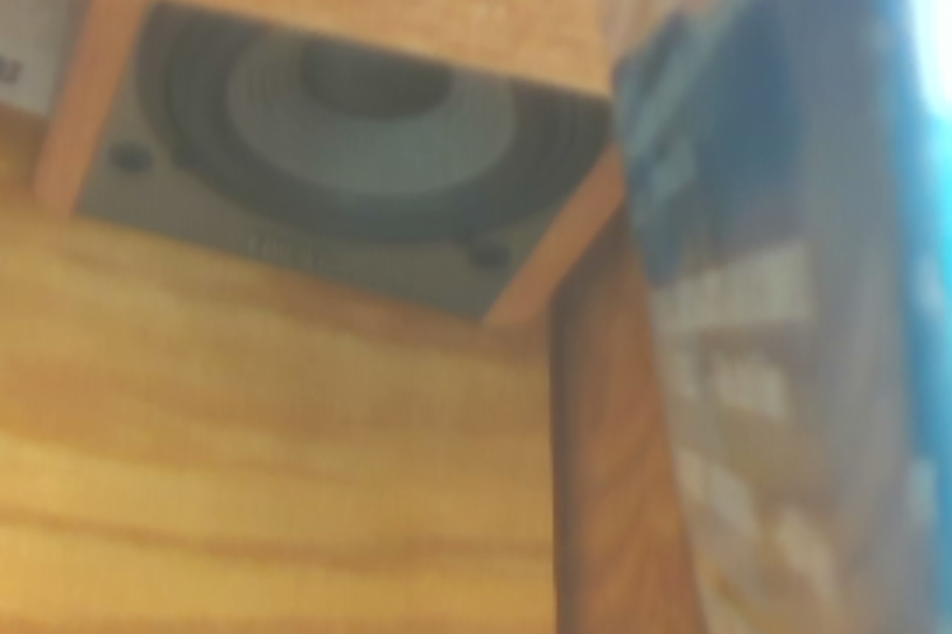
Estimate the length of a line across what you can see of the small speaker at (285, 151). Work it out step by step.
True span ≈ 13.3 cm
Edge pixels: (107, 111), (599, 222)
Apparent span = √((599 − 107)² + (222 − 111)²) = 504 px
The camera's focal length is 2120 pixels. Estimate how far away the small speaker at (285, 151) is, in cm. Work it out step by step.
Depth = focal length × true span ÷ apparent span = 2120 × 13.3 ÷ 504 = 55.9 cm
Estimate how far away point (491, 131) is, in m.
0.534
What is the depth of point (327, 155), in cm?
54.5
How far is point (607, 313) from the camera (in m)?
0.590
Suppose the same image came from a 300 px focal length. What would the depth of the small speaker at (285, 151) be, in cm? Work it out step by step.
Depth = focal length × true span ÷ apparent span = 300 × 13.3 ÷ 504 = 7.9 cm
